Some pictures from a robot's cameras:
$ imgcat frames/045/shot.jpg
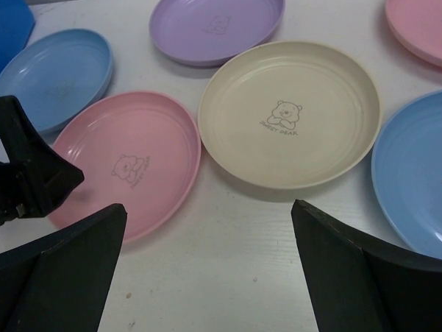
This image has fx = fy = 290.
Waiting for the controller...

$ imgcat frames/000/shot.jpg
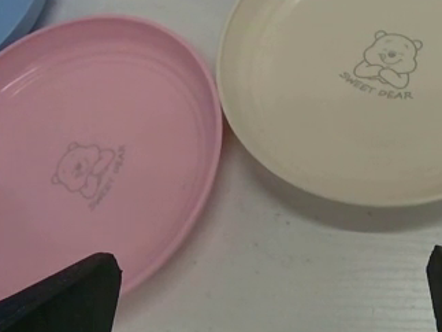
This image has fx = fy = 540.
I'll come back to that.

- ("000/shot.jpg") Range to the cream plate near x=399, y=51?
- 32cm.
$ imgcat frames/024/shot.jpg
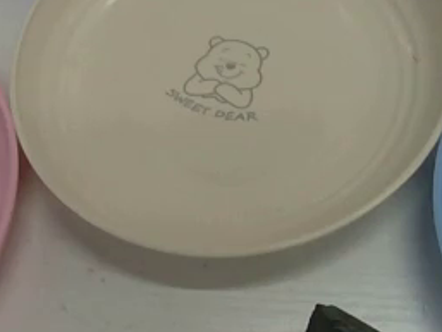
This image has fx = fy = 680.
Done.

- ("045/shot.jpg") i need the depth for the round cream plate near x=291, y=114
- 35cm.
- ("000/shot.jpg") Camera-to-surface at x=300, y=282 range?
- 28cm.
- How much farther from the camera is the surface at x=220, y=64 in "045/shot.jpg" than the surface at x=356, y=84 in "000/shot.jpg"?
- 8cm.
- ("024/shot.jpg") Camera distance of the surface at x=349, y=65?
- 33cm.
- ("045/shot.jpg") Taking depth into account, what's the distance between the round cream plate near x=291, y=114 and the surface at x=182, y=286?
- 23cm.
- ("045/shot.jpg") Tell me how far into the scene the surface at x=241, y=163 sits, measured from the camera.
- 33cm.
